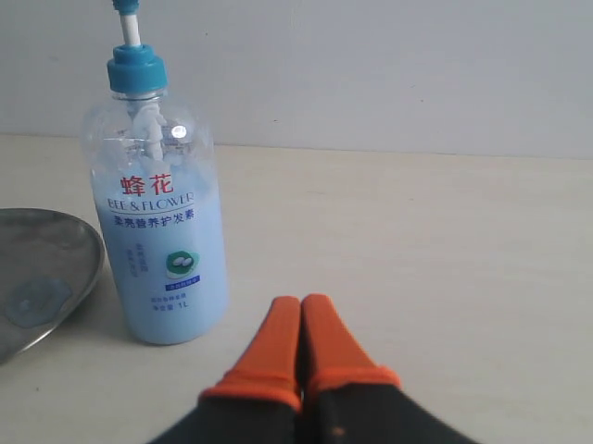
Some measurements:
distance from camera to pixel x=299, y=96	26.0 in
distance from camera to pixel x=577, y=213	20.9 in
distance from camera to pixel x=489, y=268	17.5 in
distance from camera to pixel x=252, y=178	24.3 in
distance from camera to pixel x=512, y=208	21.4 in
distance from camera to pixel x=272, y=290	16.4 in
